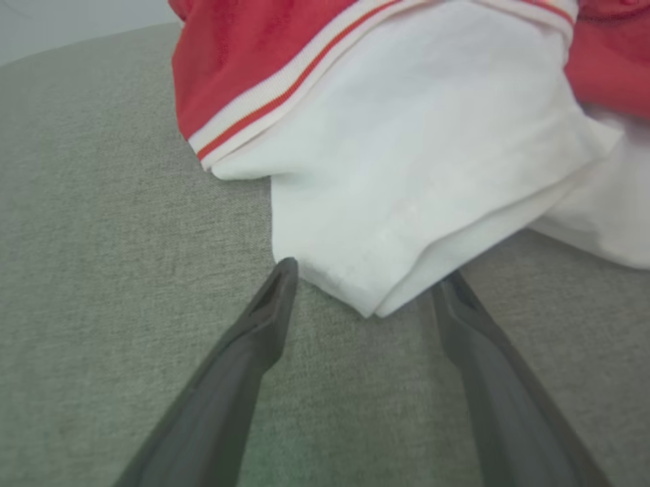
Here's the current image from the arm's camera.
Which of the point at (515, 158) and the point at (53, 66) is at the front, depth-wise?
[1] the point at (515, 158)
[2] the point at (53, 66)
[1] the point at (515, 158)
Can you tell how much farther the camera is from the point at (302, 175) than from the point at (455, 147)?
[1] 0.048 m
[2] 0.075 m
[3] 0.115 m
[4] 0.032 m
[4] 0.032 m
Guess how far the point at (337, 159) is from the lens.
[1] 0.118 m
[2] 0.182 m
[1] 0.118 m
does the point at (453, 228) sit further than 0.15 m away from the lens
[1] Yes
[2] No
[2] No
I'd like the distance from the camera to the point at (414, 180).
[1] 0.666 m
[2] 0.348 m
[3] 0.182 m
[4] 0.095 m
[4] 0.095 m
